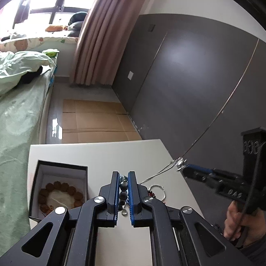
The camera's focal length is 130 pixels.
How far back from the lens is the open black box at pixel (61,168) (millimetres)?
206 mm.
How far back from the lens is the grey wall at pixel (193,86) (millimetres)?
672 mm.
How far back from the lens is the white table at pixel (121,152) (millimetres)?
356 mm.
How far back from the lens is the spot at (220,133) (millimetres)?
541 mm.
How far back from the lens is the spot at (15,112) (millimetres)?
292 mm.
